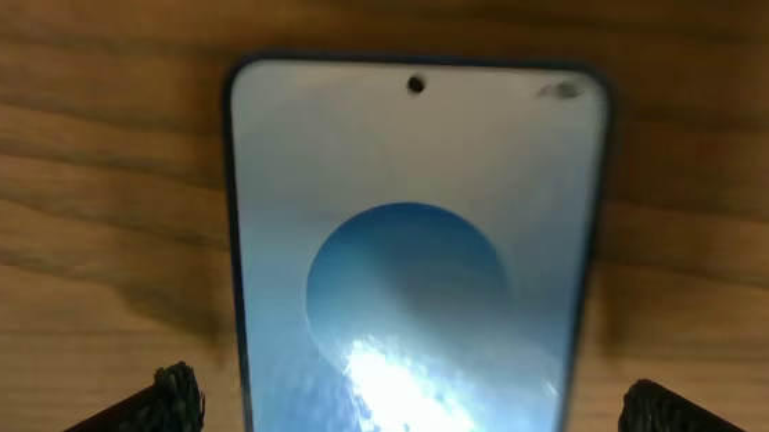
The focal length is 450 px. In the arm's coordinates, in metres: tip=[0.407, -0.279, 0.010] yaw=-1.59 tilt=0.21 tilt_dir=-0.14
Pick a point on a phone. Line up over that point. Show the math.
Phone: at (413, 265)
Going straight down, the gripper lands at: (405, 390)
Error right in the picture ~ 0.002 m
Error up in the picture ~ 0.030 m
Picture right, in the arm's axes = (cos(yaw), sin(yaw)) = (cos(-1.59), sin(-1.59)) = (-0.019, -1.000)
Picture up, in the arm's axes = (-sin(yaw), cos(yaw)) = (1.000, -0.019)
Move = error right * picture right + error up * picture up = 0.002 * (-0.019, -1.000) + 0.030 * (1.000, -0.019) = (0.030, -0.003) m
Target = tip + move = (0.407, -0.279) + (0.030, -0.003) = (0.437, -0.282) m
Distance to move = sqrt(0.030**2 + (-0.003)**2) = 0.030 m
Lined up before the move (within 0.02 m)? 0.030 >= 0.02, so no
